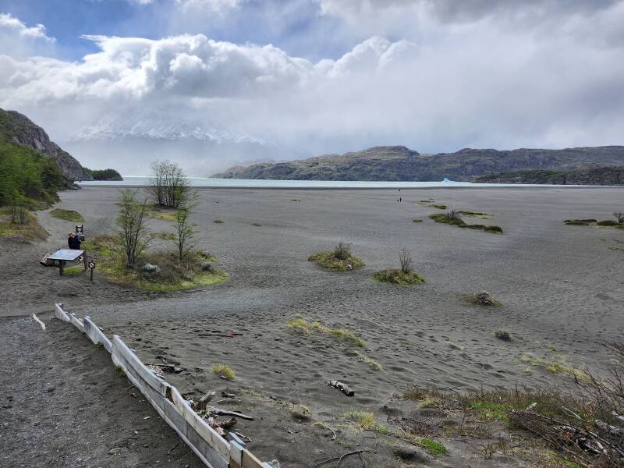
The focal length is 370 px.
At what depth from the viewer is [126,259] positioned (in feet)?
73.8

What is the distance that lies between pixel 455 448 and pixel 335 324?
9.70 meters

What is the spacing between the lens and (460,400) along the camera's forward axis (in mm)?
8758

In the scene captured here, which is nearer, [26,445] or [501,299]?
[26,445]

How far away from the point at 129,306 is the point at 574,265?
32.3 meters

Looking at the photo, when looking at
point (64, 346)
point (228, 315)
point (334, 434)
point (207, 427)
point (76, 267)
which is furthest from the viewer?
point (76, 267)

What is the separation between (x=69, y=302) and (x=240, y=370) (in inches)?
435

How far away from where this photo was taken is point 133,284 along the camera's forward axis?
19.7m

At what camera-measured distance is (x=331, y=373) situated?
10336mm

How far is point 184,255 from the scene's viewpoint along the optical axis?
25078 mm

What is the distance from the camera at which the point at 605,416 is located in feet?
21.9

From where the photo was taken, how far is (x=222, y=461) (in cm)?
495

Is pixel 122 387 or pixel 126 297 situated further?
pixel 126 297

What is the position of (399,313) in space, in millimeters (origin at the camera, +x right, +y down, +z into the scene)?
(4306, 3923, 18266)

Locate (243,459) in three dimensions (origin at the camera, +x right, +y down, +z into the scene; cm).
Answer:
(-84, 278, 458)

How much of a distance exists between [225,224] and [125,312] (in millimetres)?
34216

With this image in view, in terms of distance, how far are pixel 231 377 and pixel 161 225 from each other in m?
40.5

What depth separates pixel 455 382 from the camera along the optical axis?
35.3 feet

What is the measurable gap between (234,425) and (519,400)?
6.50 meters

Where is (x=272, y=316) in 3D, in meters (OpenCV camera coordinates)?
(-1.74, 3.64, 16.48)

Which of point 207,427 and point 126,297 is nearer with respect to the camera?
point 207,427

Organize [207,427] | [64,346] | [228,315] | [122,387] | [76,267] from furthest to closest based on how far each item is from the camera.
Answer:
1. [76,267]
2. [228,315]
3. [64,346]
4. [122,387]
5. [207,427]

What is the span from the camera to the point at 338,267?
26609mm
